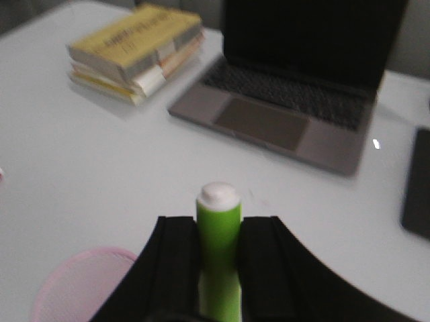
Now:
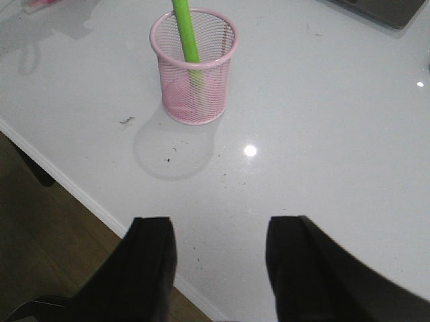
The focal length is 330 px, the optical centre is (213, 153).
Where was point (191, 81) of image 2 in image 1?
out of view
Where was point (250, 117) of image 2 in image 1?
out of view
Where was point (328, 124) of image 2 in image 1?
out of view
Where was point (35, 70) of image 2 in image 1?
out of view
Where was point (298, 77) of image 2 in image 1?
hidden
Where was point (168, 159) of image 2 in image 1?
out of view
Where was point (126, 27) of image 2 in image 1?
[29, 237]
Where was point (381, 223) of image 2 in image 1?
out of view
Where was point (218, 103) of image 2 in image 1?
out of view
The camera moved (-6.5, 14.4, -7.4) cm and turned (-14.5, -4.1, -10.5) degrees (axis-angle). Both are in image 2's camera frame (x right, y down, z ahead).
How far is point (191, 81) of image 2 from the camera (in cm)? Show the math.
Same point in image 1: out of view, so can't triangulate
Depth: about 33.6 cm
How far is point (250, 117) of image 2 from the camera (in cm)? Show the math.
Same point in image 1: out of view, so can't triangulate
Depth: about 41.3 cm
